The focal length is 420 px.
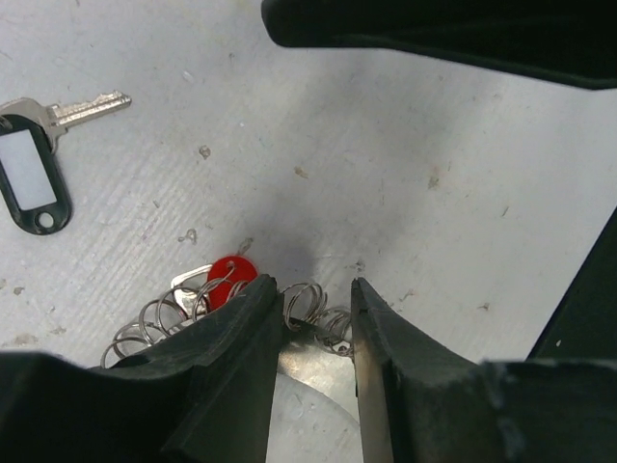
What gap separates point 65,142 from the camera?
17.5 cm

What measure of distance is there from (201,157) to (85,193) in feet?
0.16

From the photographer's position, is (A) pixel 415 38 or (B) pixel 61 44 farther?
(B) pixel 61 44

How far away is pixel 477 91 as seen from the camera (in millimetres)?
205

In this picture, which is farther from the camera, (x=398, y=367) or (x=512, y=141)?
(x=512, y=141)

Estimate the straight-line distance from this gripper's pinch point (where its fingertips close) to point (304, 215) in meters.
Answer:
0.05

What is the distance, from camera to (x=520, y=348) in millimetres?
215

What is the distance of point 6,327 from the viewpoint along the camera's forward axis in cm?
17.4

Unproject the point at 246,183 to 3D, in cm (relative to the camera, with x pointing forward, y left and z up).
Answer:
(18.8, 2.7, 2.1)

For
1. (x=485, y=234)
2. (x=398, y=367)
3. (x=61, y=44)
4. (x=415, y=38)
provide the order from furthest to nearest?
(x=485, y=234), (x=61, y=44), (x=415, y=38), (x=398, y=367)

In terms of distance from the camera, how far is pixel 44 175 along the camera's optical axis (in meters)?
0.17

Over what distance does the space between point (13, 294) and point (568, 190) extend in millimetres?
267

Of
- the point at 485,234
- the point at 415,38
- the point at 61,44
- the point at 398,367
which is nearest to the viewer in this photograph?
the point at 398,367

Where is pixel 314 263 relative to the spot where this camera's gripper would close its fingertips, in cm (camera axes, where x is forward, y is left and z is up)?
(4.5, -0.1, 0.4)

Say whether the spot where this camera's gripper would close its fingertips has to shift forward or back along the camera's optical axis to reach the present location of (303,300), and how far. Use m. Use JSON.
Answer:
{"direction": "forward", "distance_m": 0.045}

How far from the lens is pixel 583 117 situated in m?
0.22

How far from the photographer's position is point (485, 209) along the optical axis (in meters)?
0.21

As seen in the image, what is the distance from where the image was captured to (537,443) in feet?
0.09

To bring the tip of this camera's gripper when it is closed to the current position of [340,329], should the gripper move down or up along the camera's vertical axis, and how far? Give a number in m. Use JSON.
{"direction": "down", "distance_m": 0.028}

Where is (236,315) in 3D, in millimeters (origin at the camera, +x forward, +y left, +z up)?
(102, 17, -20)

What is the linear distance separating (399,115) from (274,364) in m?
0.13

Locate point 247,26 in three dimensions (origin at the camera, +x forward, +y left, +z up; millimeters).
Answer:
(185, 27, 90)

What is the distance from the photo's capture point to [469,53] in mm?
92

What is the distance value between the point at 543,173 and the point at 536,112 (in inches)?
1.25

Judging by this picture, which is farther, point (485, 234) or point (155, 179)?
point (485, 234)

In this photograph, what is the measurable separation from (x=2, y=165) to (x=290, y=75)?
12.3cm

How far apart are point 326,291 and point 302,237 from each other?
0.091ft
